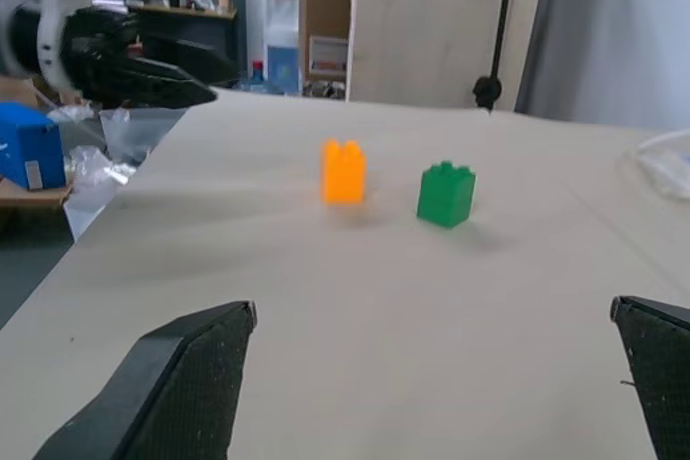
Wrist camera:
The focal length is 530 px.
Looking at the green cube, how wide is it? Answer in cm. 4.0cm
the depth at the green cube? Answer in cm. 39.7cm
